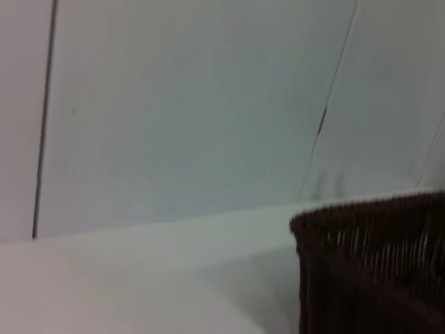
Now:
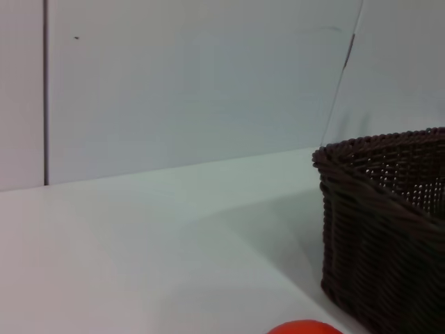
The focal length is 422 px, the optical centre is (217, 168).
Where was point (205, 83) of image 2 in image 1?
[190, 144]
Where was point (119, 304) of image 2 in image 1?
out of view
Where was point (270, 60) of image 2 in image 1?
[251, 124]
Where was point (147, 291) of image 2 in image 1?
out of view
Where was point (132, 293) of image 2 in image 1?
out of view
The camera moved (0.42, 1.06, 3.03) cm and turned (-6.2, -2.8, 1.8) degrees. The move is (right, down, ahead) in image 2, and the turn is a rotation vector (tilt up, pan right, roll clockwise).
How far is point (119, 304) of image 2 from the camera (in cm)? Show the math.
Same point in image 1: out of view, so can't triangulate
Depth by eye ≈ 31.5 cm
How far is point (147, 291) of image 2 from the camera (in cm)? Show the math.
Same point in image 1: out of view, so can't triangulate
Depth by eye ≈ 33.1 cm
